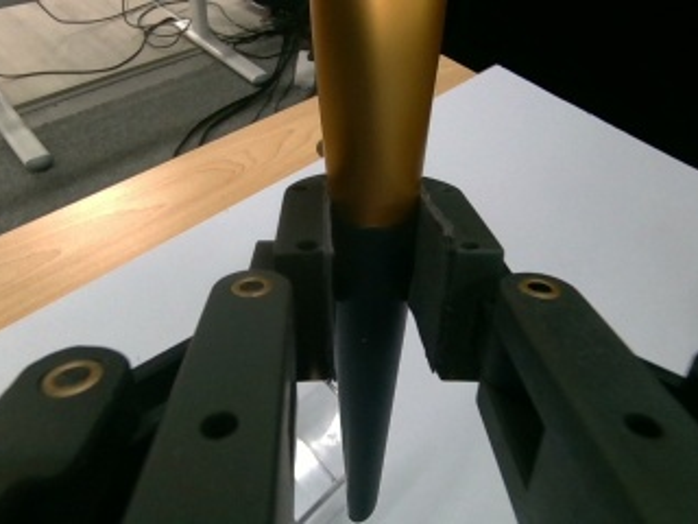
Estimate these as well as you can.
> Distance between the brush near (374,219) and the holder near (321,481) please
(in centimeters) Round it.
19cm
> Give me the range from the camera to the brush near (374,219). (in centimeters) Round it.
10cm
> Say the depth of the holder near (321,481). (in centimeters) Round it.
25cm
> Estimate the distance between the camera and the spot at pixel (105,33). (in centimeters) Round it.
188cm
